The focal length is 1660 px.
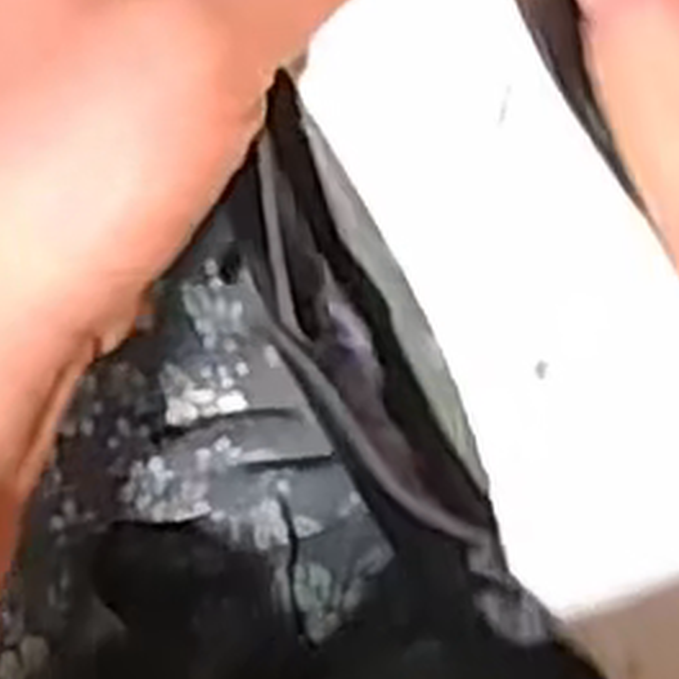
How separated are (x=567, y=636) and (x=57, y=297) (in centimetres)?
11.4

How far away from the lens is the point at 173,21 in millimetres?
260

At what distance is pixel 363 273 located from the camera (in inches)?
12.43

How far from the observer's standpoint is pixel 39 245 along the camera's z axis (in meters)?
0.268

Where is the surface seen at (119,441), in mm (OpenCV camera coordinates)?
(-54, 25, 409)

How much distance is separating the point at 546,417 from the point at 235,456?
105 millimetres

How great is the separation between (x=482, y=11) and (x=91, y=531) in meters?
0.162

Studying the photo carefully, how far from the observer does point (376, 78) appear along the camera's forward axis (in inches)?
11.86

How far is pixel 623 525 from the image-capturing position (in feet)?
1.028

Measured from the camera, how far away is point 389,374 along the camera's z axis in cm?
31.8

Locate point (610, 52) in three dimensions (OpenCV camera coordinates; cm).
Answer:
(4.8, -5.0, 29.0)

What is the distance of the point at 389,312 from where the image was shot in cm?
31.6

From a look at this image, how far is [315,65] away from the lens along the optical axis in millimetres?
300

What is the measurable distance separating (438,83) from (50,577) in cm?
16.7

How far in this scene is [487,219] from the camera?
30.5 centimetres

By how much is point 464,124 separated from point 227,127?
0.171ft

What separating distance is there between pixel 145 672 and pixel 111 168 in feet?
0.509

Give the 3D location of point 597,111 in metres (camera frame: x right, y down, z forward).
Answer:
(0.046, -0.040, 0.294)
